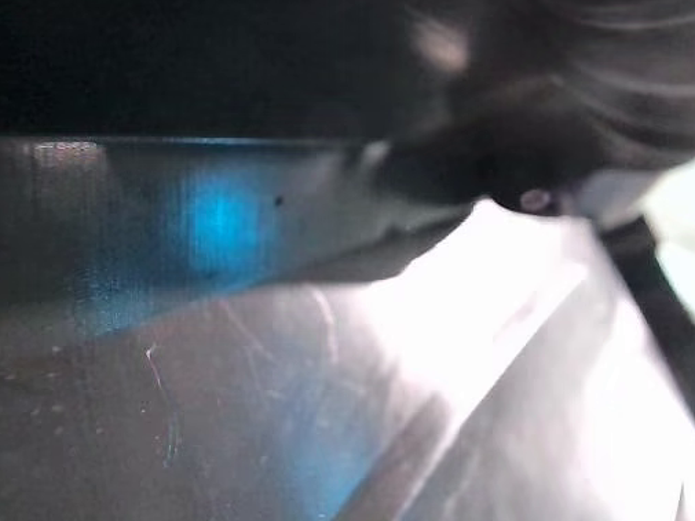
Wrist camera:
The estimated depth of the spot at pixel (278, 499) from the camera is 3.8 in.
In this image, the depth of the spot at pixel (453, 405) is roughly 5.6 in.
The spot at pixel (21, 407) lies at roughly 3.0 in from the camera.
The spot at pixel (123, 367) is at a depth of 3.5 in.
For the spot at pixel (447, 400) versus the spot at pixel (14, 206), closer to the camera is the spot at pixel (14, 206).
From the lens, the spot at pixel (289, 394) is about 4.3 in away.
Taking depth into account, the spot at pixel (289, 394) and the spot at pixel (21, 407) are 2.3 in apart.
